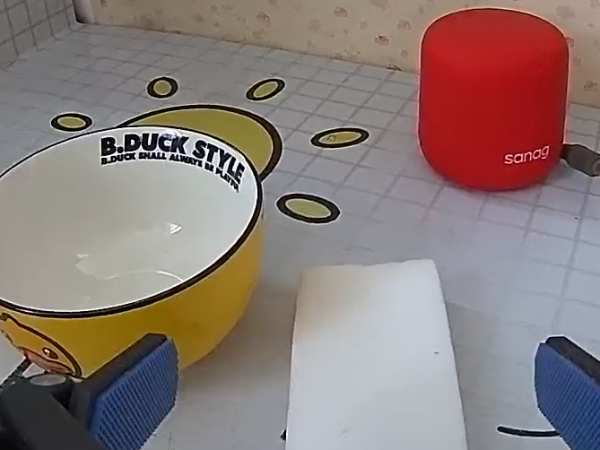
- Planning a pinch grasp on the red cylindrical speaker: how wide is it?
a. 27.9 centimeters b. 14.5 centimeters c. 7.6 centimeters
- c
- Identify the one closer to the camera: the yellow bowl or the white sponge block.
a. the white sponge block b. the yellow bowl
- a
